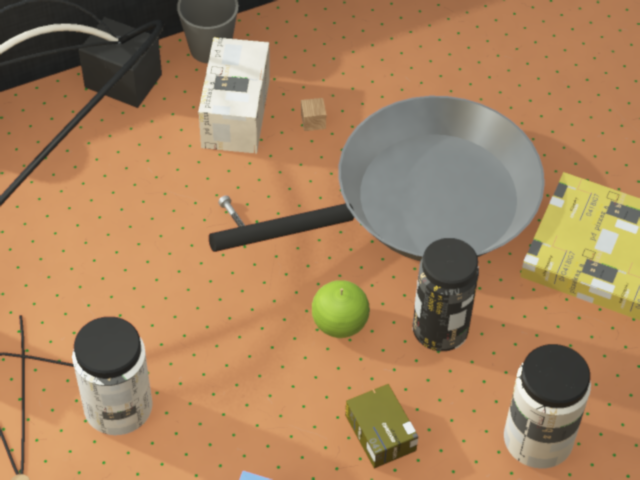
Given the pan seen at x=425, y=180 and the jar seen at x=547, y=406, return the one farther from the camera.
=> The pan is deeper.
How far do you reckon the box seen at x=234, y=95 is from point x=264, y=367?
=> It comes to 1.1 feet.
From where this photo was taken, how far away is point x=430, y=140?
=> Estimated at 6.3 feet.
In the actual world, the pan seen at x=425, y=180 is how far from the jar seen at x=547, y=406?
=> roughly 1.3 feet
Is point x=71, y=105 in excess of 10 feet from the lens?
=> Nope
